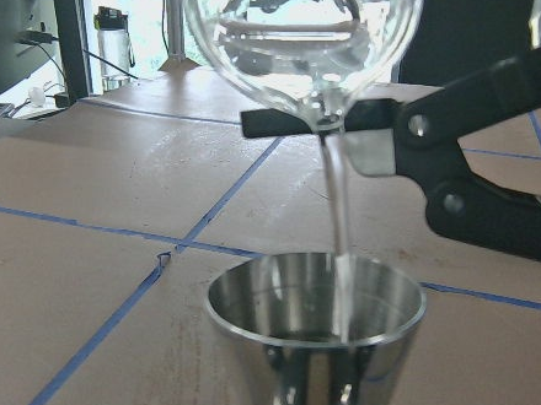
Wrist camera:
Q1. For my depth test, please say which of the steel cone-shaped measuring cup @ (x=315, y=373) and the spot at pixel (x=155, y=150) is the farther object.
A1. the spot at pixel (x=155, y=150)

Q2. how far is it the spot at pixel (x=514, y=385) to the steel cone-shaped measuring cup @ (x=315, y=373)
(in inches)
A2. ~12 inches

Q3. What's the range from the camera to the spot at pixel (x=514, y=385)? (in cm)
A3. ~42 centimetres

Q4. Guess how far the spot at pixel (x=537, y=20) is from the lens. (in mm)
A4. ~143 millimetres

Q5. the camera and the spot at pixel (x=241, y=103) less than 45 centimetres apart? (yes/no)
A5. no

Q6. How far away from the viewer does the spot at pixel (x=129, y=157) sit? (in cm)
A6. ~81 centimetres

